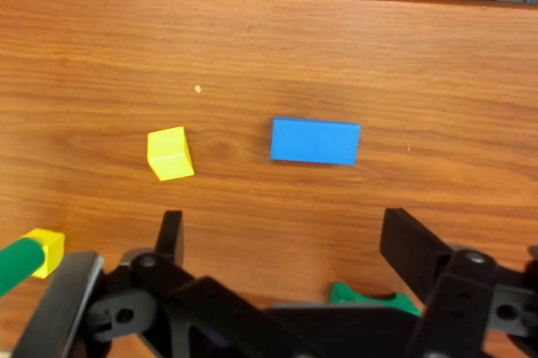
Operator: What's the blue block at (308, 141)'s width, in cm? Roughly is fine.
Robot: 3 cm
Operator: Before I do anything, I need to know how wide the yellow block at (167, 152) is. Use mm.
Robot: 33 mm
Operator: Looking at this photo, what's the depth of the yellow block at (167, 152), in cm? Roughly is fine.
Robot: 29 cm
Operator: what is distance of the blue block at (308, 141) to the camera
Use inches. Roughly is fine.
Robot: 11 in
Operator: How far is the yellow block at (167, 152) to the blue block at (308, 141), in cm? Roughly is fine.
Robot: 11 cm
